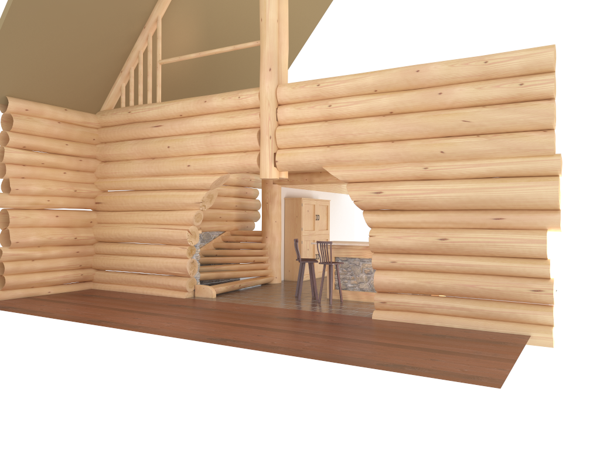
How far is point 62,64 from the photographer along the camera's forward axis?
11.6m

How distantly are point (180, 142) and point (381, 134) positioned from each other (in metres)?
4.75

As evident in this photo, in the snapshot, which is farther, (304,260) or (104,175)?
(104,175)

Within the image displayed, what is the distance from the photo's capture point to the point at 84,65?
39.3 ft

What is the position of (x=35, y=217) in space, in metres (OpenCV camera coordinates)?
(-5.99, -0.18, 11.76)

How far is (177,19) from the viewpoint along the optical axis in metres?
12.9

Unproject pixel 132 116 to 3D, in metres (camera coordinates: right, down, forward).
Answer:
(-4.01, -2.59, 12.47)

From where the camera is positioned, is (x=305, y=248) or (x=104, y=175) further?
(x=305, y=248)

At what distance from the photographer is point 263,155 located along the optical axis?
34.3 feet

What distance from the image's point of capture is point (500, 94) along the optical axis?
8367 millimetres

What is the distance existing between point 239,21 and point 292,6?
1.98 meters

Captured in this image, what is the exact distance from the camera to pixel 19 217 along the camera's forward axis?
1145 centimetres

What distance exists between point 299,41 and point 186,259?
8.83 metres

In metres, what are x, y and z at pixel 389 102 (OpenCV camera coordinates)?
(1.60, -2.20, 9.29)

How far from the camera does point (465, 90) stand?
8.64 m

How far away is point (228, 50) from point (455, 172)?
5.68 meters

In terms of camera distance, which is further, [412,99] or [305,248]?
[305,248]

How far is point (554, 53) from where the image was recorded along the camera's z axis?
794cm

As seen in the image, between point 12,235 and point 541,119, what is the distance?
10.6 meters

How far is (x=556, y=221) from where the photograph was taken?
26.2 ft

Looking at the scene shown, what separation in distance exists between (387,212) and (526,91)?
299 cm

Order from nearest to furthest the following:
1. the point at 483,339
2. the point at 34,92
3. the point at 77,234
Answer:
the point at 483,339 → the point at 34,92 → the point at 77,234

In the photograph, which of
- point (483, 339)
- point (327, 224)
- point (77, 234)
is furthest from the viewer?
point (327, 224)
